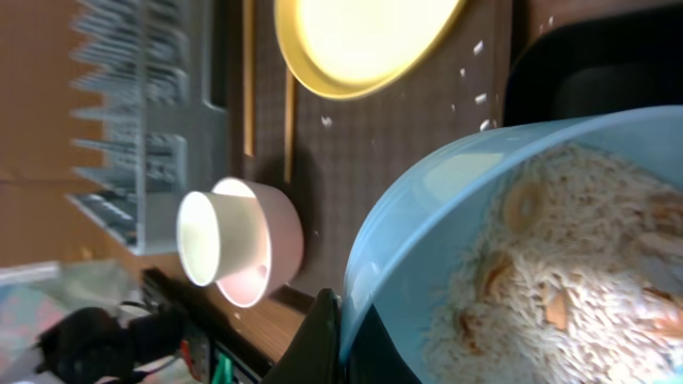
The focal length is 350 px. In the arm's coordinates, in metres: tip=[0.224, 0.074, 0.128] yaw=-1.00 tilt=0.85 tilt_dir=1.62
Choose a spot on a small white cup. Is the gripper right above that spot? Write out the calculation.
Small white cup: at (219, 218)
Going straight down, the gripper lands at: (512, 246)
Error right in the image ≈ -0.191 m
Error up in the image ≈ 0.005 m
Image right, in the arm's axes = (cos(yaw), sin(yaw)) = (cos(-1.00), sin(-1.00)) = (0.540, -0.841)
Image up, in the arm's axes = (-sin(yaw), cos(yaw)) = (0.841, 0.540)
Move = error right × image right + error up × image up = -0.191 × (0.540, -0.841) + 0.005 × (0.841, 0.540) = (-0.099, 0.163) m
Target = tip + move = (0.224, 0.074) + (-0.099, 0.163) = (0.125, 0.237) m
Distance to move = √((-0.099)² + 0.163²) = 0.191 m
Lined up (within 0.02 m)? 0.191 ≥ 0.02, so no
